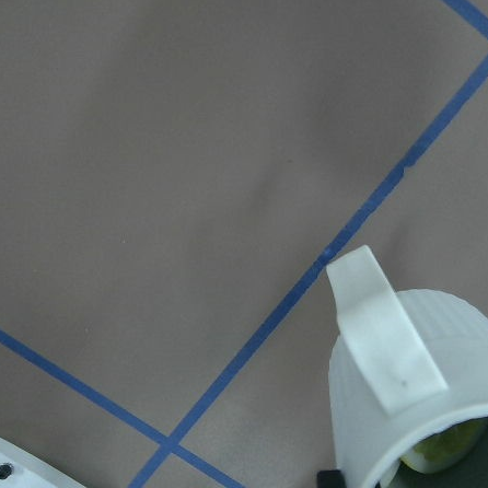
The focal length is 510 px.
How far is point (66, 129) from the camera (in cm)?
35.1
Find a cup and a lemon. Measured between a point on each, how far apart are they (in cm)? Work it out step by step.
Cup: at (419, 367), depth ≈ 14.5 cm
Lemon: at (444, 449), depth ≈ 21.6 cm
Gap across the image ≈ 6.0 cm
Depth gap = 21.6 - 14.5 = 7.1 cm
Straight-line distance = √(gap across the image² + depth gap²) = √(6.0² + 7.1²) = 9.3 cm
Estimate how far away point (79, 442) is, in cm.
41.5
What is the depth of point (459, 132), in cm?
34.7
